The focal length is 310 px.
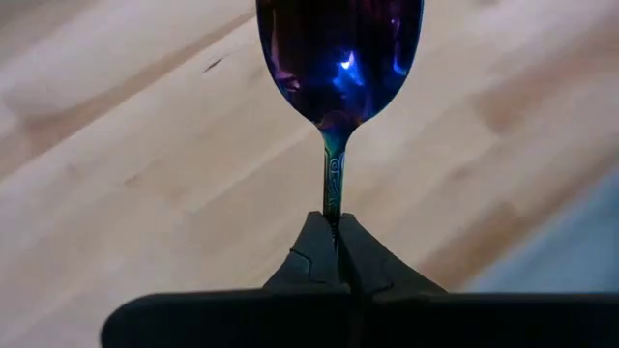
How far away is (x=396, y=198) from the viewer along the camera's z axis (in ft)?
0.79

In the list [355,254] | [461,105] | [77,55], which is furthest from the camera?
[461,105]

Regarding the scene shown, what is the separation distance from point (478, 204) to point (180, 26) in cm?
25.9

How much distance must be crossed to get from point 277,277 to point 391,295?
2.3cm

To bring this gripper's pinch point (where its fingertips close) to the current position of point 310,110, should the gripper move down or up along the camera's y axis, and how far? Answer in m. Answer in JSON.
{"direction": "up", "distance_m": 0.038}

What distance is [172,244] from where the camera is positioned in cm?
21.7

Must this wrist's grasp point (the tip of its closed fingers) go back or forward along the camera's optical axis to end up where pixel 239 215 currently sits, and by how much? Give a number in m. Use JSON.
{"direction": "forward", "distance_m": 0.114}

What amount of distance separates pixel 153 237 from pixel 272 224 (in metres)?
0.08

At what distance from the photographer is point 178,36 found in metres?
0.21

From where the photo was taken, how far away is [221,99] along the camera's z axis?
0.706 ft

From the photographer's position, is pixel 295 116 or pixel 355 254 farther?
pixel 295 116

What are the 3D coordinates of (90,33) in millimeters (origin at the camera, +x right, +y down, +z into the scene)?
(-142, -92, 199)

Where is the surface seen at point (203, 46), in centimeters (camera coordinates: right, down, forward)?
(-7.3, -8.7, 21.1)

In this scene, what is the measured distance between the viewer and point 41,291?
0.21 metres

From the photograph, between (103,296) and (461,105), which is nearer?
(103,296)

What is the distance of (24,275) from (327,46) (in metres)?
0.25

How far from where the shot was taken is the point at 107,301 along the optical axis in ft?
0.70

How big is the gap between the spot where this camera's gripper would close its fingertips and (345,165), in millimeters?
128

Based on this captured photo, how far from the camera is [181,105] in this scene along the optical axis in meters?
0.21

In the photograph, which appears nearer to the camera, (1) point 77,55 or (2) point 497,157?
(1) point 77,55

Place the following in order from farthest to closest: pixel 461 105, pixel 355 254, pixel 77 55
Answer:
pixel 461 105 → pixel 77 55 → pixel 355 254

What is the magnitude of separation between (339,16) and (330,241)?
0.191 feet

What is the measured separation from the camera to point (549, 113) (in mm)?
258

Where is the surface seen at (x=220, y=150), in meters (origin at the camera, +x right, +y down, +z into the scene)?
(-0.064, -0.018, 0.218)

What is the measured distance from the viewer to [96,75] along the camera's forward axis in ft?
0.66

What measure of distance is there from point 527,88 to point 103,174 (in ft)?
1.07

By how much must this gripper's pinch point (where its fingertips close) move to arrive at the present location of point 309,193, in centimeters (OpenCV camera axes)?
(-1.1, -0.6, 12.1)
